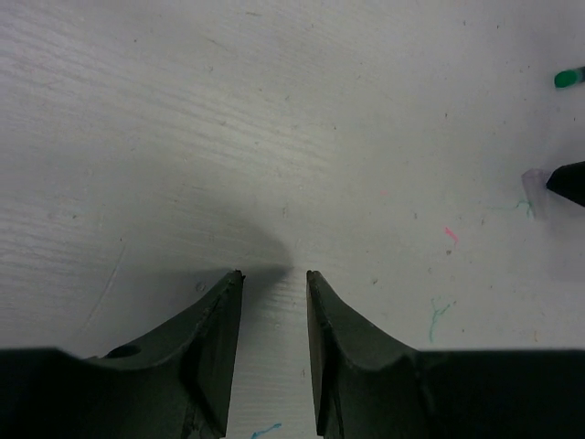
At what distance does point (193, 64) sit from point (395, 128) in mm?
96

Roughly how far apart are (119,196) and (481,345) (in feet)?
0.717

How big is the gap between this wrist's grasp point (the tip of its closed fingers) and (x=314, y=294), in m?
0.034

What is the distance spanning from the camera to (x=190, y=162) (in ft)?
0.452

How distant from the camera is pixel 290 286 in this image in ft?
0.532

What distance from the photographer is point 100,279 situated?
13.1cm

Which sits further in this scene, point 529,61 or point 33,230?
point 529,61

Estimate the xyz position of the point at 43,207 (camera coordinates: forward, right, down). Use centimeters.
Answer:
(12.1, -8.7, -0.5)

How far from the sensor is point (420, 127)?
17.8cm

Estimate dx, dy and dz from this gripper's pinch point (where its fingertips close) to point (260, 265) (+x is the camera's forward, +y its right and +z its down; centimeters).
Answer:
(0.7, -0.8, -0.6)

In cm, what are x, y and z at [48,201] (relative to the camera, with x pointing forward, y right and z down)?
(12.1, -8.6, -0.7)

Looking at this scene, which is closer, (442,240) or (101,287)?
(101,287)

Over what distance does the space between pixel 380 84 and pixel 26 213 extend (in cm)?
15.2

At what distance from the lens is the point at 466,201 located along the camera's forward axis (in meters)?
0.198

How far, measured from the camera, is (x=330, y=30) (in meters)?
0.153

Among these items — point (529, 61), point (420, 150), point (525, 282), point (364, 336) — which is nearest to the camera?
point (364, 336)

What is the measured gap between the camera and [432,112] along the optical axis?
18.0cm

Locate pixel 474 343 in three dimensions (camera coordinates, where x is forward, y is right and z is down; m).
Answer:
(0.217, 0.109, 0.074)

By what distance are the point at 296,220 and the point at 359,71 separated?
7.3 cm

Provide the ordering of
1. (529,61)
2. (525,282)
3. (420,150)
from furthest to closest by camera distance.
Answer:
(525,282), (529,61), (420,150)

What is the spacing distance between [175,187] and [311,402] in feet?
0.401

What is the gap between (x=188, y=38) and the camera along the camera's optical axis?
0.431 feet

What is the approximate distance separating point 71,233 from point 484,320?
223mm

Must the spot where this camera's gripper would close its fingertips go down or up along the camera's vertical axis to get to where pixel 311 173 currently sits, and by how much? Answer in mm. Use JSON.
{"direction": "up", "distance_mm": 46}

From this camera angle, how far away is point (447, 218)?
19.4cm

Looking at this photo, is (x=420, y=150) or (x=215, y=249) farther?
(x=420, y=150)

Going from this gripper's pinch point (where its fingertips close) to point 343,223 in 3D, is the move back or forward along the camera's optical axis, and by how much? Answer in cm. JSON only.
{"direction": "forward", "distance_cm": 2.0}
